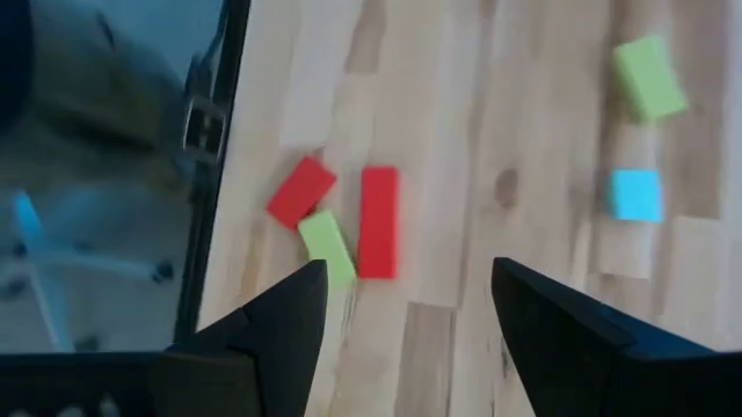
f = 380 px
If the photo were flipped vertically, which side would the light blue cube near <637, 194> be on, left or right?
right
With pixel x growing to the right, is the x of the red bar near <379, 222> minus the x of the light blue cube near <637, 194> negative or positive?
negative
